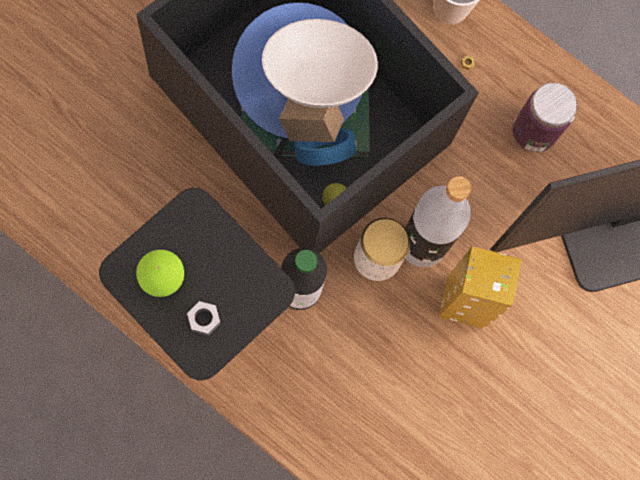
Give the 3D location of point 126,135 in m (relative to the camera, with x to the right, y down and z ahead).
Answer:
(-0.308, -0.166, 1.718)

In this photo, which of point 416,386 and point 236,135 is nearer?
point 236,135

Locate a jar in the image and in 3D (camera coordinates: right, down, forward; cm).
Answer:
(544, 117), at (34.1, -18.6, 164.0)

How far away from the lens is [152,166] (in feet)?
5.60

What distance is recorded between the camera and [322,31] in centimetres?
161.9

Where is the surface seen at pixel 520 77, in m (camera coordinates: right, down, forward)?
(0.332, -0.269, 1.788)

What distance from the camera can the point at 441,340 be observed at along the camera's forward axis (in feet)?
5.47

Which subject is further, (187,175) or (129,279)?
(187,175)

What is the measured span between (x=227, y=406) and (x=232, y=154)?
38.0 centimetres

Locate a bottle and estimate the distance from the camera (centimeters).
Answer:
(438, 222), 149.4 centimeters

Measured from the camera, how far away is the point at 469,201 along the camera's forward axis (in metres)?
1.73

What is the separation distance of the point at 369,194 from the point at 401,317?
21.7cm

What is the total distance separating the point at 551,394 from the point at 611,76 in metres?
1.17

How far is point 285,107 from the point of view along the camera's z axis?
1.62m

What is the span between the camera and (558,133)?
5.488ft

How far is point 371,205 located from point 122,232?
389 millimetres

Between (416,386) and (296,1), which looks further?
(296,1)

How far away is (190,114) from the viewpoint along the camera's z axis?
1.69 meters

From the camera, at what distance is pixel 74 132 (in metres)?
1.71
